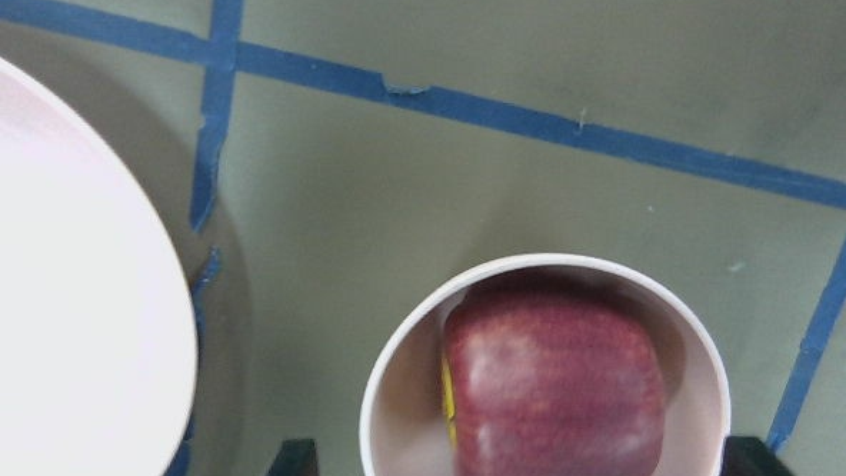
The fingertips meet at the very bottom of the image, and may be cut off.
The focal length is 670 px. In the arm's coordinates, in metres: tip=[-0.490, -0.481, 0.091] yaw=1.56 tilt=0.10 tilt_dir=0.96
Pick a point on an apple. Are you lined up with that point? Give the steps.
Apple: pixel (553, 379)
Going straight down, the gripper lands at: (499, 391)
Error right in the picture ~ 0.016 m
Error up in the picture ~ 0.002 m
Picture right, in the arm's axes = (cos(yaw), sin(yaw)) = (cos(1.56), sin(1.56)) = (0.011, 1.000)
Picture up, in the arm's axes = (-sin(yaw), cos(yaw)) = (-1.000, 0.011)
Move = error right * picture right + error up * picture up = 0.016 * (0.011, 1.000) + 0.002 * (-1.000, 0.011) = (-0.002, 0.016) m
Goal = tip + move = (-0.490, -0.481) + (-0.002, 0.016) = (-0.492, -0.465) m
Distance to move = sqrt((-0.002)**2 + 0.016**2) = 0.016 m
Lined up (within 0.02 m)? 0.016 < 0.02, so yes
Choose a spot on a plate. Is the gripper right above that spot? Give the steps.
Plate: pixel (96, 312)
Going straight down, the gripper lands at: (499, 391)
Error right in the picture ~ -0.141 m
Error up in the picture ~ 0.014 m
Picture right, in the arm's axes = (cos(yaw), sin(yaw)) = (cos(1.56), sin(1.56)) = (0.011, 1.000)
Picture up, in the arm's axes = (-sin(yaw), cos(yaw)) = (-1.000, 0.011)
Move = error right * picture right + error up * picture up = -0.141 * (0.011, 1.000) + 0.014 * (-1.000, 0.011) = (-0.016, -0.141) m
Goal = tip + move = (-0.490, -0.481) + (-0.016, -0.141) = (-0.506, -0.622) m
Distance to move = sqrt((-0.016)**2 + (-0.141)**2) = 0.142 m
Lined up (within 0.02 m)? 0.142 >= 0.02, so no
